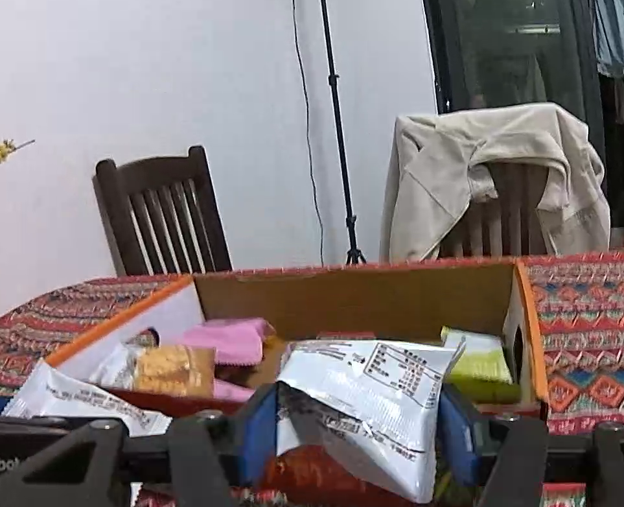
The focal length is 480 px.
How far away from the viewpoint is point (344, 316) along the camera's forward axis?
448mm

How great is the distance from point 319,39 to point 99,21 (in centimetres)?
102.3

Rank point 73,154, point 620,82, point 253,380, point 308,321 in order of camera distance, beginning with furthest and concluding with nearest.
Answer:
point 620,82, point 73,154, point 308,321, point 253,380

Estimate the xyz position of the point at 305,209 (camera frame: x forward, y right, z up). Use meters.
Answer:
(1.876, -0.026, 0.172)

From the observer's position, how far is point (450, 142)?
1.12 m

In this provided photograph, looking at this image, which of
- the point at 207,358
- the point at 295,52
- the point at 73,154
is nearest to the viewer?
the point at 207,358

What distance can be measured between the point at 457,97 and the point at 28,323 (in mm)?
1758

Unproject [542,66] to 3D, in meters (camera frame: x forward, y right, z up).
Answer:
(1.771, 0.954, 0.812)

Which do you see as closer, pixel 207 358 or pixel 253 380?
pixel 207 358

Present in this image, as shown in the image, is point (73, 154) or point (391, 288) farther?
point (73, 154)

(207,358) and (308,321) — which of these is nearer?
(207,358)

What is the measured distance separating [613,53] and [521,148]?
1.63 m

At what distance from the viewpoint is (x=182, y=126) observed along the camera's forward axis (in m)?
1.25

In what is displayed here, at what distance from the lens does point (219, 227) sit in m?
1.32

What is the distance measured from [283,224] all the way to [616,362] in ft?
4.78

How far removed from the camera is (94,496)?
0.06 m

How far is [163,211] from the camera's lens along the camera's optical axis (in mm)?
1130

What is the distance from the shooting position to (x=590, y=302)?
0.43m

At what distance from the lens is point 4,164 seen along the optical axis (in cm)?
73.6

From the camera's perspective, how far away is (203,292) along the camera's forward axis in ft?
1.64

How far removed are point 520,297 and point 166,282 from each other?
60.4 centimetres

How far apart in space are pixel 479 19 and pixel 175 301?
6.176ft

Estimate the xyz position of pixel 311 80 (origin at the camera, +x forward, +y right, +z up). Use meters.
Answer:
(1.812, -0.012, 0.678)
